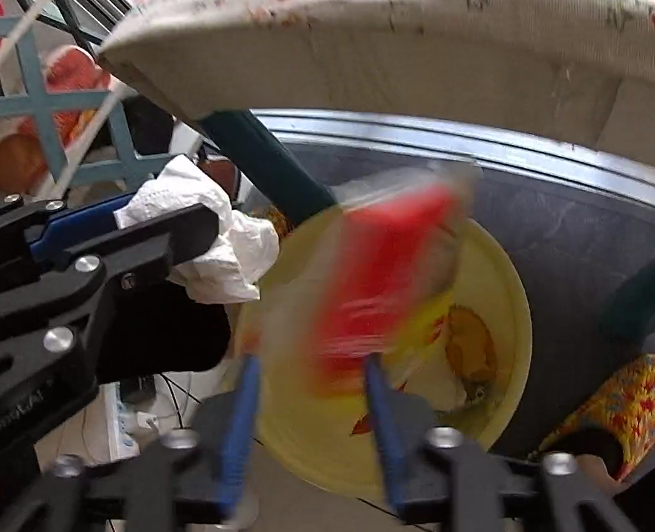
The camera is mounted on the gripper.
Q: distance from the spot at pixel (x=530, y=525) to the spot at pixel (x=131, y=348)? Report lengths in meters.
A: Approximately 0.339 m.
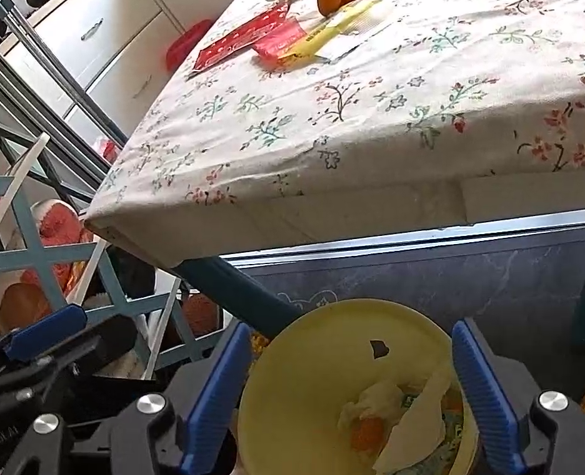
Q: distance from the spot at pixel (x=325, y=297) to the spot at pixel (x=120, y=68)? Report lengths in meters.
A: Approximately 1.238 m.
